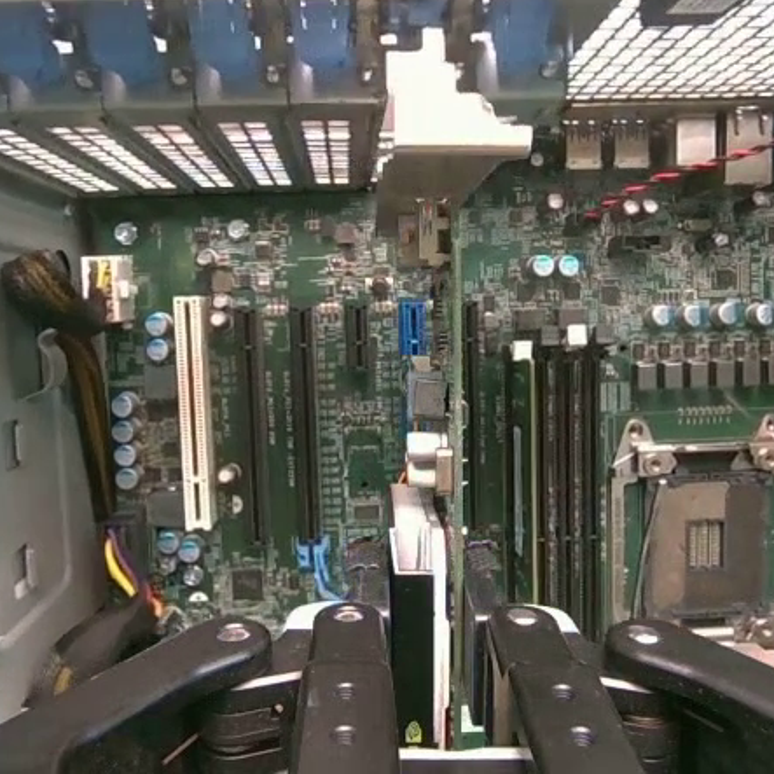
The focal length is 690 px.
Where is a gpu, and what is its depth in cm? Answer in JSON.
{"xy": [421, 601], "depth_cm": 12.9}
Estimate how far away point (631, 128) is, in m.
0.247
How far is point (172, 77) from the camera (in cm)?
14.8
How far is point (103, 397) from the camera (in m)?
0.252
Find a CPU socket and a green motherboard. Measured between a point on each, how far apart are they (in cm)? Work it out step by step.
CPU socket: at (699, 539), depth ≈ 27.4 cm
Green motherboard: at (332, 285), depth ≈ 26.2 cm
Difference across the image ≈ 17.7 cm
Depth difference = 27.4 - 26.2 = 1.2 cm
Total distance = √(difference across the image² + depth difference²) = √(17.7² + 1.2²) = 17.7 cm
